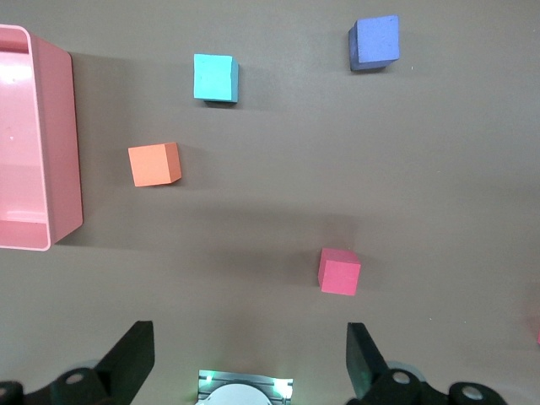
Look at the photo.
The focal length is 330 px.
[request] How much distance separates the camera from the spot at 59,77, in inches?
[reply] 19.9 inches
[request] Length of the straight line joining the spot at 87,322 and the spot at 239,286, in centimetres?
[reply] 32.1 centimetres
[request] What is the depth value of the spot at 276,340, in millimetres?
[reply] 652 millimetres
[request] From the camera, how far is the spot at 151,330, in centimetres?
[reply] 15.2 centimetres
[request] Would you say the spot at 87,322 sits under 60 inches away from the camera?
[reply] Yes
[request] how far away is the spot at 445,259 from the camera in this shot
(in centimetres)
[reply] 60.2 centimetres
